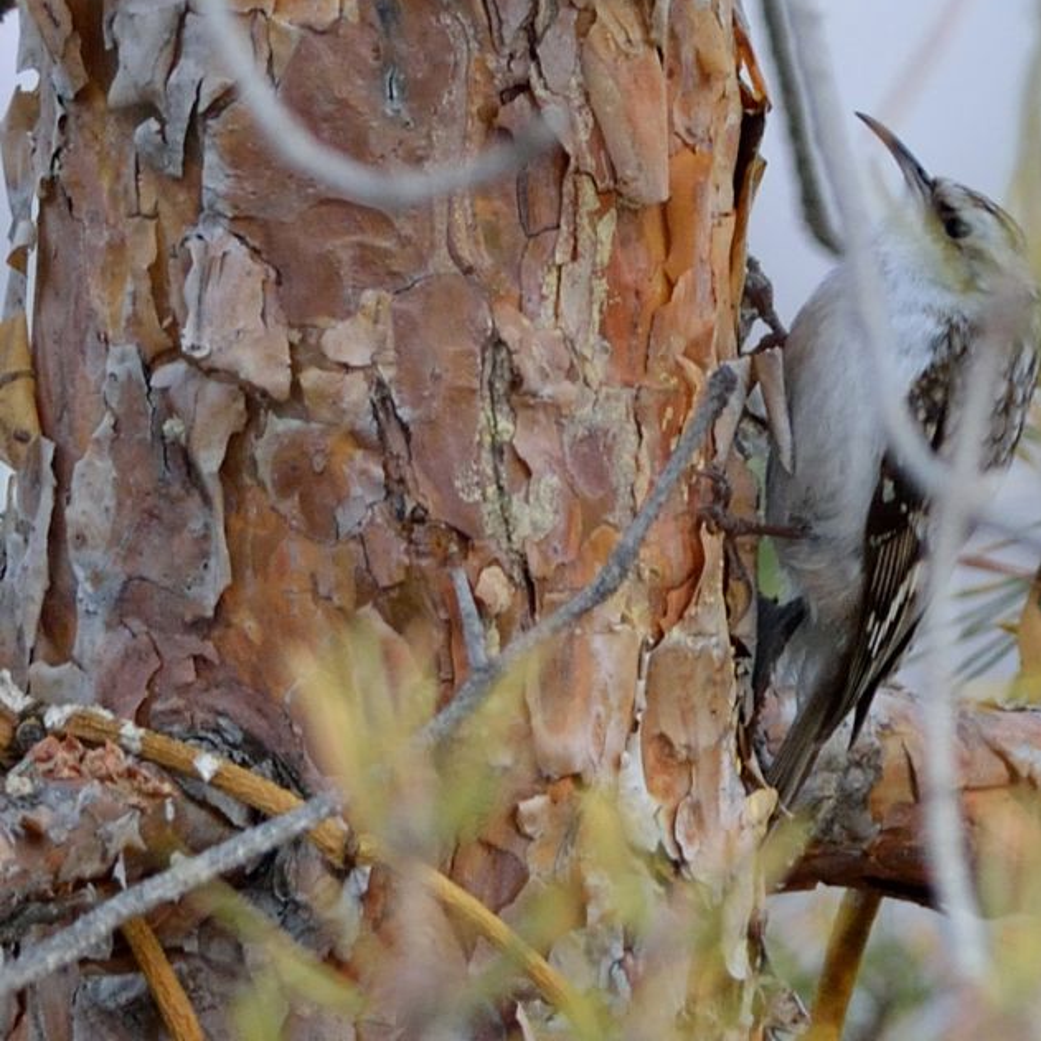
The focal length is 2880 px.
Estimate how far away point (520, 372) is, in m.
0.418
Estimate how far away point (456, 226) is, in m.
0.416
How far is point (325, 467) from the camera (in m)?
0.411
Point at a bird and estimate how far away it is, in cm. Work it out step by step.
Location: (855, 452)
Edges: (782, 800), (959, 182)
Size in pixels = √((959 − 782)² + (800 − 182)²) = 643 px
Actual size ≈ 13.0 cm
Distance = focal length × actual size ÷ size in pixels = 2880 × 13.0 ÷ 643 = 58.2 cm
